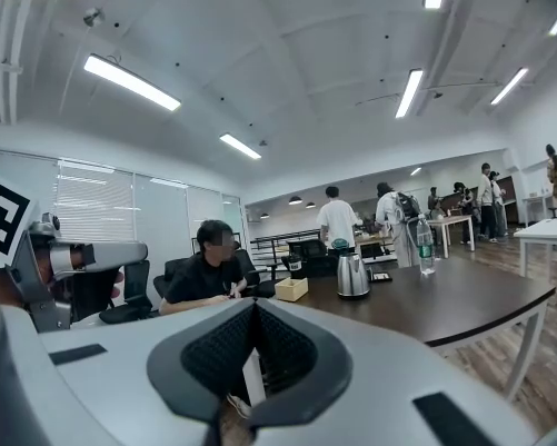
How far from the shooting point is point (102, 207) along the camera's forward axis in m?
1.592

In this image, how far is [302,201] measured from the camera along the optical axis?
5.908 metres

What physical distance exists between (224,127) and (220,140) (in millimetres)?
407

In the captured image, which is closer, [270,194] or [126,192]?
[126,192]

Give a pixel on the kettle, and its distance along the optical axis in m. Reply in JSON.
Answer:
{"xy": [351, 274], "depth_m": 0.729}

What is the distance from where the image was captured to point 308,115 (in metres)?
3.537

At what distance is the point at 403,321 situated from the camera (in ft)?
1.478

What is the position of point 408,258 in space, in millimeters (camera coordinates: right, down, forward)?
(1728, 473, 1948)

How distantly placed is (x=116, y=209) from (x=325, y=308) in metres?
2.807

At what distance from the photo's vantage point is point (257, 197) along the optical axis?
4884 mm

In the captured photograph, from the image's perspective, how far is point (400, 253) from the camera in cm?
207.1

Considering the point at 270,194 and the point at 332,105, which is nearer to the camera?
the point at 332,105

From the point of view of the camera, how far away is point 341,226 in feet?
7.452

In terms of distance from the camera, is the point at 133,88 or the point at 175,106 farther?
the point at 175,106

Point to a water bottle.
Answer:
(424,244)

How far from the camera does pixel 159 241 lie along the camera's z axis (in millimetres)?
2310

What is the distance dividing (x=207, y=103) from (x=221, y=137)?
844mm

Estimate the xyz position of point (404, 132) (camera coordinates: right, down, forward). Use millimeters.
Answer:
(3202, -2200, 3432)

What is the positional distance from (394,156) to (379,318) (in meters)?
4.398
